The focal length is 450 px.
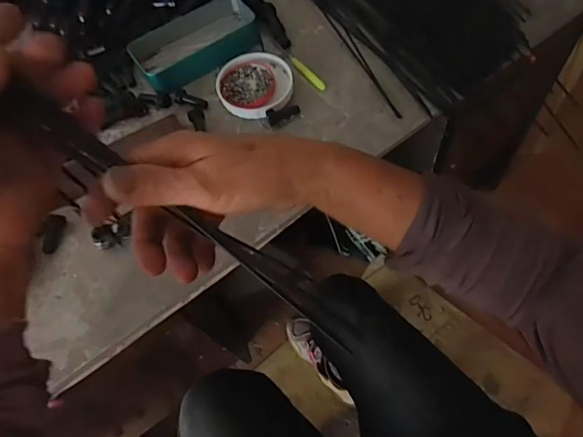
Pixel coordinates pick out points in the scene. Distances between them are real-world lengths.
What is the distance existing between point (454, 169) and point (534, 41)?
37.1 cm

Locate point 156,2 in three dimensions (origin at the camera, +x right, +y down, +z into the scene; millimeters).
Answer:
(-183, -300, 638)

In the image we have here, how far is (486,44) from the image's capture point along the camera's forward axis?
1.751 feet

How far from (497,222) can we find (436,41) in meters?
0.348

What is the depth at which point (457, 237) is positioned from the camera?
0.295 m

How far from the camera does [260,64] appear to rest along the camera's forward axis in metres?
0.565

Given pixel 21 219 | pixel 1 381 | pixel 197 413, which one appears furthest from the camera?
pixel 197 413

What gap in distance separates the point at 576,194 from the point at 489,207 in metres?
0.975

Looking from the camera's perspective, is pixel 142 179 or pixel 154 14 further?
pixel 154 14

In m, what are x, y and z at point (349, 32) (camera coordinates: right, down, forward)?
(0.078, -0.245, 0.575)

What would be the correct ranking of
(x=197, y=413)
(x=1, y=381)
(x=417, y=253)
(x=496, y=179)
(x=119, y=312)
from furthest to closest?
(x=496, y=179) → (x=197, y=413) → (x=119, y=312) → (x=417, y=253) → (x=1, y=381)

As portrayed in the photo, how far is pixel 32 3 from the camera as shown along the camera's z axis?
0.647m

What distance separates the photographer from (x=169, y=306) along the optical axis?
1.486 feet

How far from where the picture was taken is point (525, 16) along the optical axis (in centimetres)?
56.7

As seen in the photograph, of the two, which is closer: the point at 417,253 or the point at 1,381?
the point at 1,381

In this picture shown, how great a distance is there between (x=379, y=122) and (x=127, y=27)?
363mm

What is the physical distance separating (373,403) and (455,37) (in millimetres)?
487

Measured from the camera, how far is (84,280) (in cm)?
47.6

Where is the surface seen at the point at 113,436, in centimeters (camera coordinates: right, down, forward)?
(-38.6, 48.0, 105.4)

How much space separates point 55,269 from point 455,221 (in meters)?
0.397

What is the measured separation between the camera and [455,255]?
0.304 metres

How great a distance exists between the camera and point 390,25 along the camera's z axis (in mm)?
564

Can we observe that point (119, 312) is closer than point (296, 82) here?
Yes
